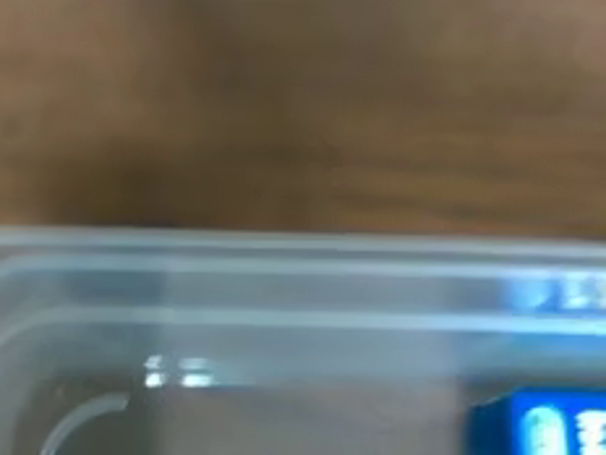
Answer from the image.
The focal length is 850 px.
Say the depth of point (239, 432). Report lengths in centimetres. About 22.5 centimetres.
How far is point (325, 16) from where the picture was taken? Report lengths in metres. About 0.269 metres.
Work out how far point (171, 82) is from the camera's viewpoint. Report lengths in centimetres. About 25.1 centimetres.
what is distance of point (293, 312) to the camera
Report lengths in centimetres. About 16.7 centimetres.
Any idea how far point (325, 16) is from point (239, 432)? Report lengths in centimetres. About 12.8 centimetres.
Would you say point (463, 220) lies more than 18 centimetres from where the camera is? Yes.
